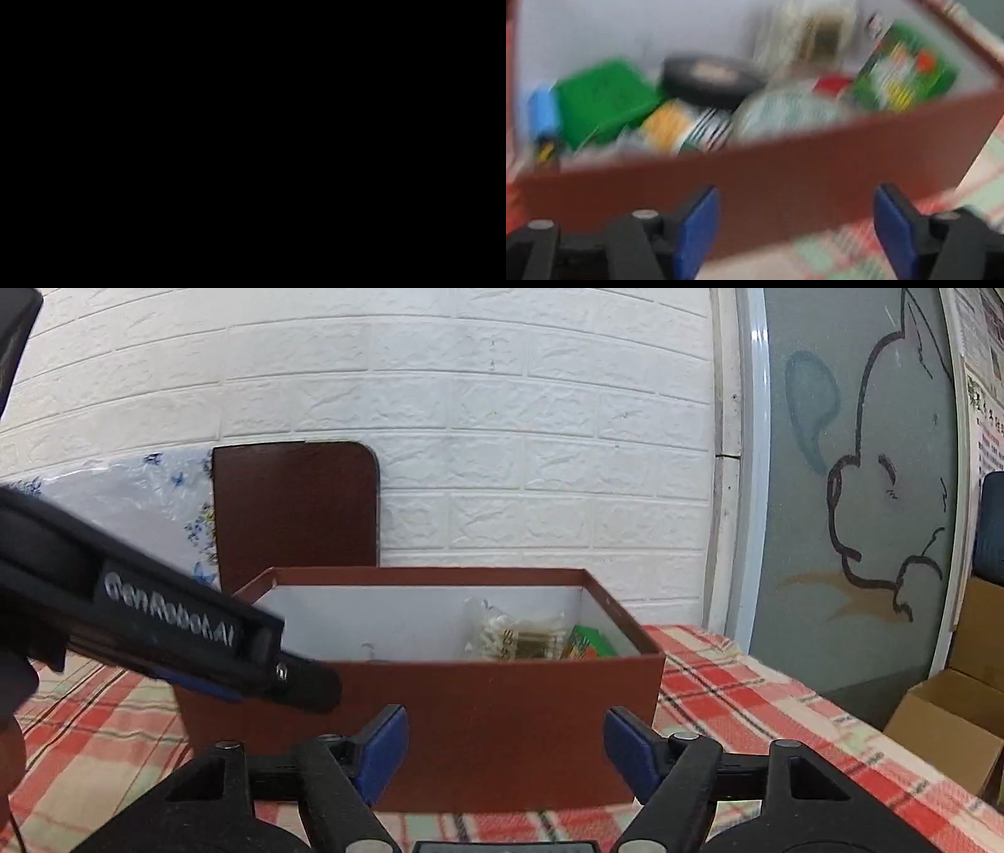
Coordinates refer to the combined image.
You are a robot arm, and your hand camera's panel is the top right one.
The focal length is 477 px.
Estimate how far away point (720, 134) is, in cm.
29.2
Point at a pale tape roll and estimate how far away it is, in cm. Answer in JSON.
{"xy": [788, 103], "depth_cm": 31.0}
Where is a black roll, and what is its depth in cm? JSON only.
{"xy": [711, 76], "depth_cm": 32.9}
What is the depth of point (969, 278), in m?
0.07
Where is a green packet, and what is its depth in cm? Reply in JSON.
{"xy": [903, 70], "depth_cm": 33.4}
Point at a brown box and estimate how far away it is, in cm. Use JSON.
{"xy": [744, 180], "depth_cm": 20.2}
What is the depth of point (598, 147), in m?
0.29
